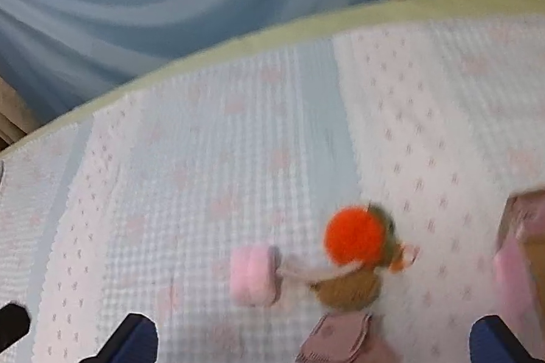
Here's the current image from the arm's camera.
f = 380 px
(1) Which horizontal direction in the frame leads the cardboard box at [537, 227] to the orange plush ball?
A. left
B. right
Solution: A
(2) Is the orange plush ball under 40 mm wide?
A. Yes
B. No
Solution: B
